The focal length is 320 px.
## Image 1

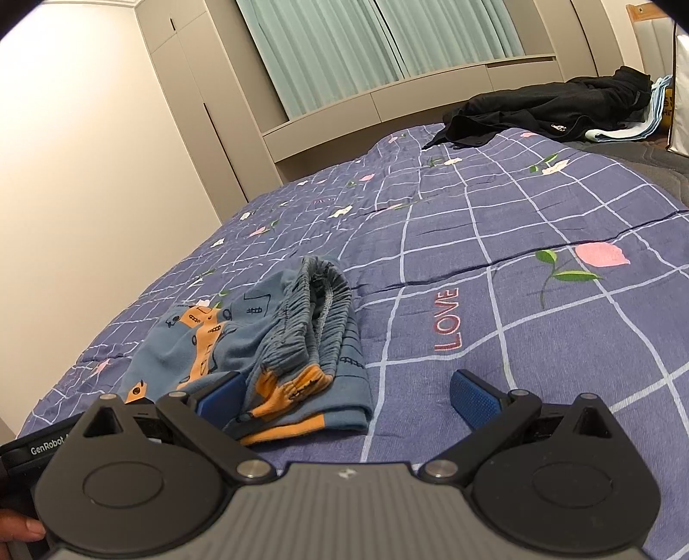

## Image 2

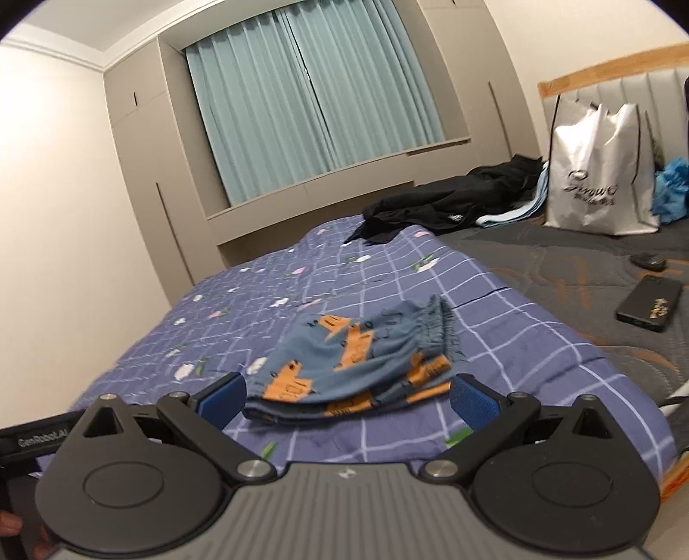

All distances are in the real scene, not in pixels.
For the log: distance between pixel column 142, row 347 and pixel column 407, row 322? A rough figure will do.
Going straight from pixel column 142, row 347 to pixel column 407, row 322 covers 31 in.
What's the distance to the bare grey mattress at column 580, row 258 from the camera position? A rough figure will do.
The bare grey mattress at column 580, row 258 appears at a camera distance of 19 in.
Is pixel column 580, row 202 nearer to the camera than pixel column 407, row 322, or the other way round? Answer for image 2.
Of pixel column 407, row 322 and pixel column 580, row 202, the lower depth value goes to pixel column 407, row 322.
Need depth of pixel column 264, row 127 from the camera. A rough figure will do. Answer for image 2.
The image puts pixel column 264, row 127 at a depth of 85 in.
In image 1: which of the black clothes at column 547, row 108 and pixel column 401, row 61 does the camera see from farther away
Of the black clothes at column 547, row 108 and pixel column 401, row 61, the one with the larger depth is pixel column 401, row 61.
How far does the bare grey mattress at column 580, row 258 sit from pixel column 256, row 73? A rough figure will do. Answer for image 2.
Taking depth into account, pixel column 256, row 73 and the bare grey mattress at column 580, row 258 are 101 in apart.
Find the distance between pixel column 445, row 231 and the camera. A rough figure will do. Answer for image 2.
Looking through the camera, pixel column 445, row 231 is about 38 in away.
